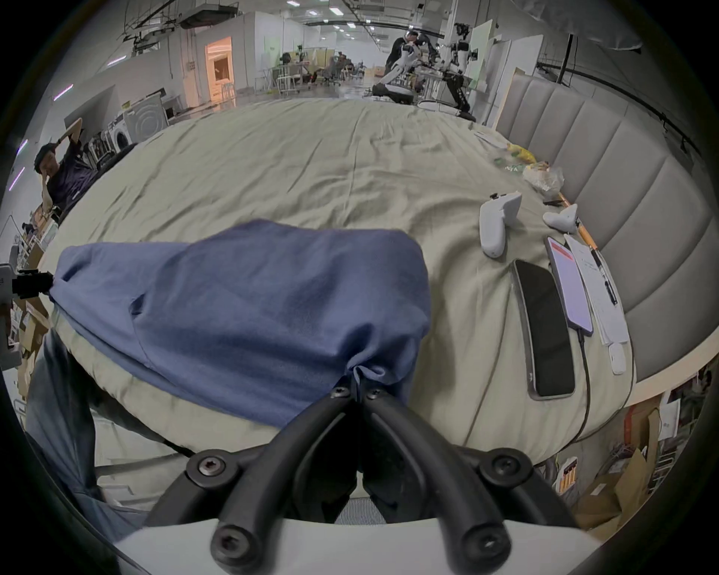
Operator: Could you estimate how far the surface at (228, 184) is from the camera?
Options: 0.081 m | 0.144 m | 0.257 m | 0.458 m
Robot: 0.257 m
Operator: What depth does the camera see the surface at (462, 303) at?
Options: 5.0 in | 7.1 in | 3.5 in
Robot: 7.1 in
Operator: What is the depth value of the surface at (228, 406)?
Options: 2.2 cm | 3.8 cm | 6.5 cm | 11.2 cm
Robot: 11.2 cm
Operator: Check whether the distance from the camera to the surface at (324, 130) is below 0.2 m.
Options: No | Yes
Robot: No
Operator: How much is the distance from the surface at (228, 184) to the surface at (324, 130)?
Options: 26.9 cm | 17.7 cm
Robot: 26.9 cm
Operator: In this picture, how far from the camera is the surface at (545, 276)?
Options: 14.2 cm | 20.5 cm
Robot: 20.5 cm
